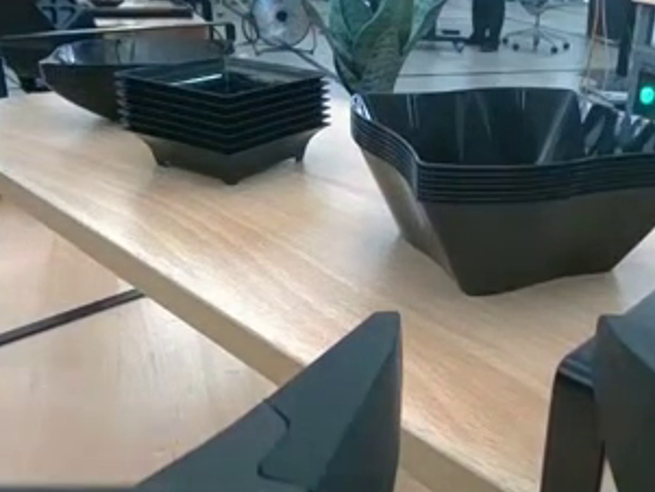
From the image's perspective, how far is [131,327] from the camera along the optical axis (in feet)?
1.501

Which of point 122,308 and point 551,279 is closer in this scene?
point 551,279

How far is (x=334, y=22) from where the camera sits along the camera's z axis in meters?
0.691

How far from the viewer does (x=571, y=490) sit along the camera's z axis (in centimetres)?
12.4

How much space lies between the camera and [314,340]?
0.193 meters

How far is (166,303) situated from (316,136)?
0.175 metres

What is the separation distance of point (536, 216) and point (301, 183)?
14.1 cm

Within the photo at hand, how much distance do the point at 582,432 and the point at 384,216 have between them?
164 millimetres

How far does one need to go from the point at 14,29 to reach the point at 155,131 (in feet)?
1.294

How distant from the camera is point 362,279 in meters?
0.223

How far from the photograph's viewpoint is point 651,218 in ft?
0.668

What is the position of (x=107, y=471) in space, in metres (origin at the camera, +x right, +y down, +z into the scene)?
(-0.100, 0.105, 0.346)

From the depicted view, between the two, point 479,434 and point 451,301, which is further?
point 451,301

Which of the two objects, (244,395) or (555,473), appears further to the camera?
(244,395)

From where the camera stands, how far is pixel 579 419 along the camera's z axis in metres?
0.116

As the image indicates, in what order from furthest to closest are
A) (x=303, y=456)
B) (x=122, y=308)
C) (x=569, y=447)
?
(x=122, y=308) → (x=569, y=447) → (x=303, y=456)

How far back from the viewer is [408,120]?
0.840 ft

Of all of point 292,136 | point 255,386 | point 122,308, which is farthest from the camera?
point 122,308

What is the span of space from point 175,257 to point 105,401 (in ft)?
0.601

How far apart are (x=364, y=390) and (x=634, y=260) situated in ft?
0.619

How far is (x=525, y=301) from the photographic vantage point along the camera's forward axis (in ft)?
0.684

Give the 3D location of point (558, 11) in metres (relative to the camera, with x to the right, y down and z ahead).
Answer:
(1.347, -1.367, 3.984)

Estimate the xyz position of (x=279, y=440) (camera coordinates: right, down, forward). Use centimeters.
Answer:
(-0.4, 1.8, 6.8)
